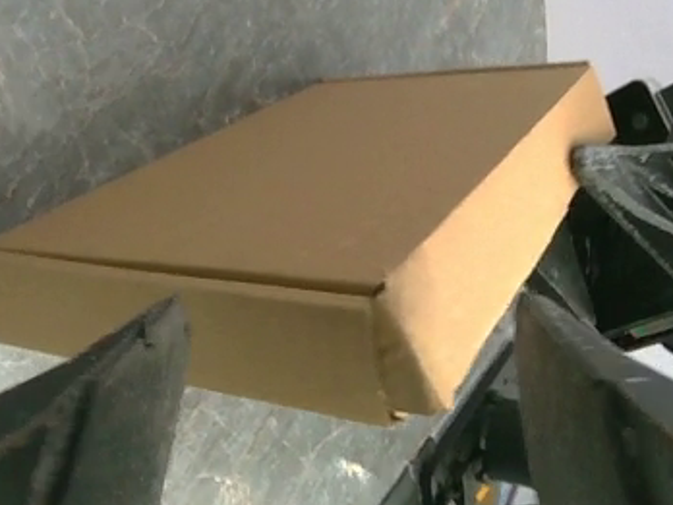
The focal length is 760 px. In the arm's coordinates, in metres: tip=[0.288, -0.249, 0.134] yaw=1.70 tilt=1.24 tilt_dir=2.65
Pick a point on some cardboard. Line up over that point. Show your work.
Cardboard: pixel (343, 240)
Spot straight below the gripper: (330, 312)
Error right in the picture ~ 0.017 m
Error up in the picture ~ 0.014 m
Picture right, in the arm's axes = (cos(yaw), sin(yaw)) = (cos(1.70), sin(1.70)) = (-0.129, 0.992)
Picture up, in the arm's axes = (-sin(yaw), cos(yaw)) = (-0.992, -0.129)
Move = error right * picture right + error up * picture up = 0.017 * (-0.129, 0.992) + 0.014 * (-0.992, -0.129) = (-0.016, 0.015) m
Target = tip + move = (0.288, -0.249) + (-0.016, 0.015) = (0.272, -0.234) m
Length of the move = sqrt((-0.016)**2 + 0.015**2) = 0.022 m
Lined up already (within 0.02 m)? 0.022 >= 0.02, so no
